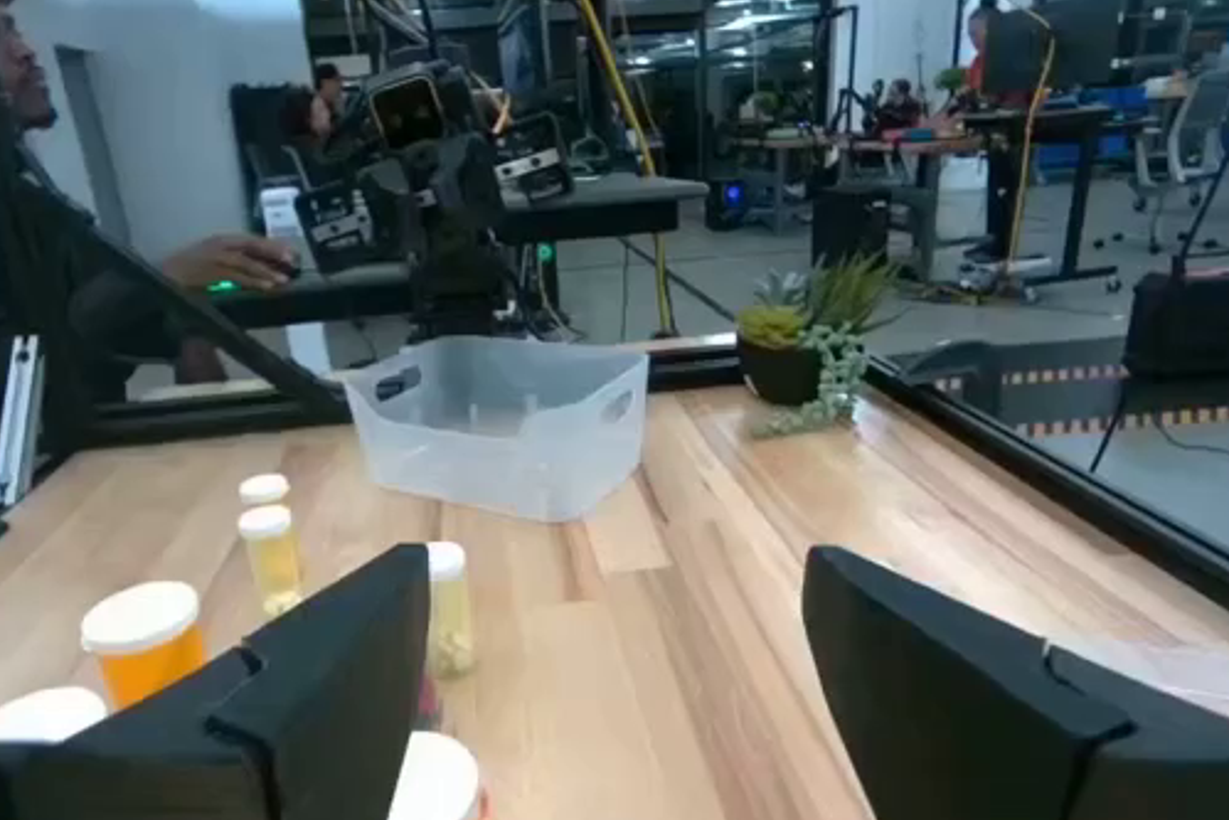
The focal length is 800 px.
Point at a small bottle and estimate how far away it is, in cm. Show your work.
Position in the image: (449, 653)
Edges: (450, 542), (450, 675)
Apparent size = 675 - 542 = 133 px
Real size: about 6.7 cm
Depth = focal length * real size / apparent size = 800 * 6.7 / 133 = 40.3 cm
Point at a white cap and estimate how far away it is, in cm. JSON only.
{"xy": [149, 614], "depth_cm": 34.2}
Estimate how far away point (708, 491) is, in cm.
55.6
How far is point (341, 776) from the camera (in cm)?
7.3
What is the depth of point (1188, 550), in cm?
41.4
